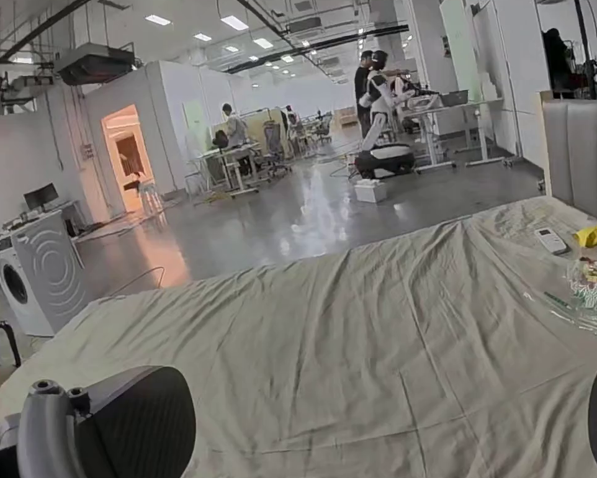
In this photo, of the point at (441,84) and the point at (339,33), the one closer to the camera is the point at (441,84).
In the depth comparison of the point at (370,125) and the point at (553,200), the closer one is the point at (553,200).
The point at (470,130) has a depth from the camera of 4.8 m.
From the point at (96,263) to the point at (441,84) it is 5.9 m.
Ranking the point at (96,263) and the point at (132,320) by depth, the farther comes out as the point at (96,263).
